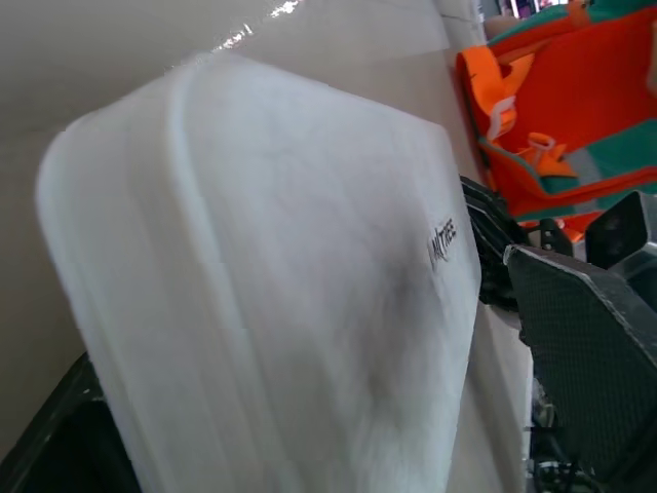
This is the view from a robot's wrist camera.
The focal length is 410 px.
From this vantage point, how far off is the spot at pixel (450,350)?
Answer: 11.9 cm.
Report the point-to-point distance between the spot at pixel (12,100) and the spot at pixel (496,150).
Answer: 38.9 cm.
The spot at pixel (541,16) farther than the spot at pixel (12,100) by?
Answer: 30.0 cm.
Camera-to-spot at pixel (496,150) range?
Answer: 38.5 cm.
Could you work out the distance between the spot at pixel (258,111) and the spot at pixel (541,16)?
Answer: 41.0 cm.
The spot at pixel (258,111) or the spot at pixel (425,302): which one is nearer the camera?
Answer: The spot at pixel (258,111).
